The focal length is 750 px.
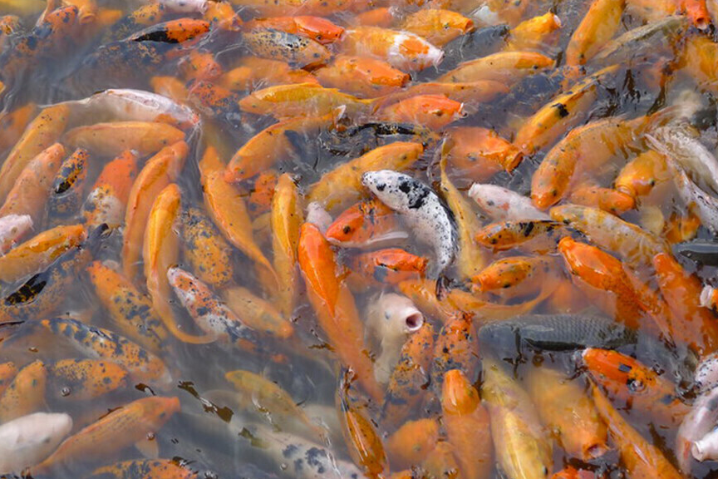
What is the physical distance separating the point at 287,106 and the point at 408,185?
82cm

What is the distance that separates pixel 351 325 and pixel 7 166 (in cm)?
189

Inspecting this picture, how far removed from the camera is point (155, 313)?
10.7ft

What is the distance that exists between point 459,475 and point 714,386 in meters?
1.06

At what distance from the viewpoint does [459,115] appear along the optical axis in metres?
3.72

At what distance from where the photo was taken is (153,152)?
148 inches

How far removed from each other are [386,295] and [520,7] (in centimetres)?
196

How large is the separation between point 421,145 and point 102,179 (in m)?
1.56

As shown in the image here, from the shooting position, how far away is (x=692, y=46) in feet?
13.0

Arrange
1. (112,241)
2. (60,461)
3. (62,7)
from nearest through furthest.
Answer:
(60,461) → (112,241) → (62,7)

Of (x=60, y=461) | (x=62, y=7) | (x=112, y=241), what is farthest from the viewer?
(x=62, y=7)

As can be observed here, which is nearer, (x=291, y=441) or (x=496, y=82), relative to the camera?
(x=291, y=441)

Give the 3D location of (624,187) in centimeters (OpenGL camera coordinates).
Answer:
(121, 24, -348)

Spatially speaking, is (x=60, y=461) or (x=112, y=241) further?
(x=112, y=241)

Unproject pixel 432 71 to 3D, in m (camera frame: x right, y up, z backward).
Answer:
(0.39, 0.89, -4.01)

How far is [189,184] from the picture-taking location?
3627 mm

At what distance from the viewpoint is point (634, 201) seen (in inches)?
136

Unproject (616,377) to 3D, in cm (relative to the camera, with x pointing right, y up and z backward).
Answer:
(100, -54, -296)

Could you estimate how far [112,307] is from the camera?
3.26m

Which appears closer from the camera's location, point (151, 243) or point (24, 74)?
point (151, 243)

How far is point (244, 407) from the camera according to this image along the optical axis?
9.98 ft

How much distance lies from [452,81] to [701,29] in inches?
53.1

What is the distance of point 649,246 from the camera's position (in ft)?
10.8
